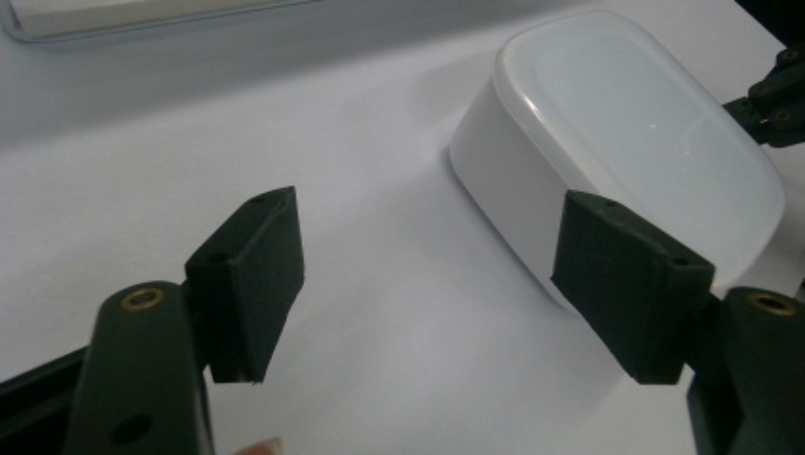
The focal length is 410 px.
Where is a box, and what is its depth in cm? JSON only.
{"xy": [627, 162], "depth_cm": 15.6}
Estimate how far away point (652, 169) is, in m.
0.16
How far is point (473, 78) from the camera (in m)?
0.24
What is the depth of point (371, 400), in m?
0.14
